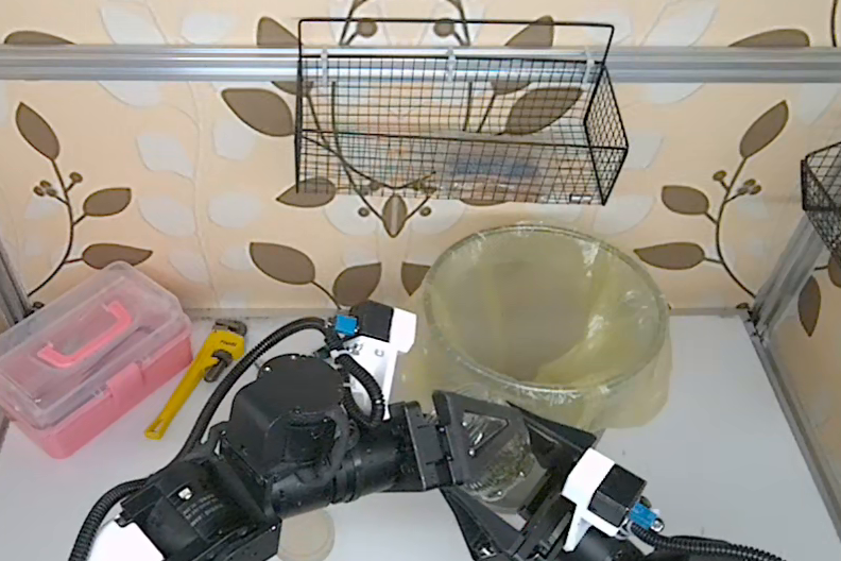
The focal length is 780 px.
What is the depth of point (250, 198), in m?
1.099
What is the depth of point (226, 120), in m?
1.004
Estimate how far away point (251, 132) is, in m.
1.023
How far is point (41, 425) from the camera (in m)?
1.009
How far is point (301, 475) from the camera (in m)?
0.539
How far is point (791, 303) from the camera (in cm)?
121.5
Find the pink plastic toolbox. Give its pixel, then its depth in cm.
(68, 372), 101.4 cm
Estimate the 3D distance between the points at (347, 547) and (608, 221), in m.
0.602
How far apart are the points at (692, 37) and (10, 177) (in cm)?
89.8
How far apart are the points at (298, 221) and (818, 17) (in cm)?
68.0
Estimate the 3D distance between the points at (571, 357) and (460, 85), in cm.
35.2
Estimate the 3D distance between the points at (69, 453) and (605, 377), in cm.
71.0
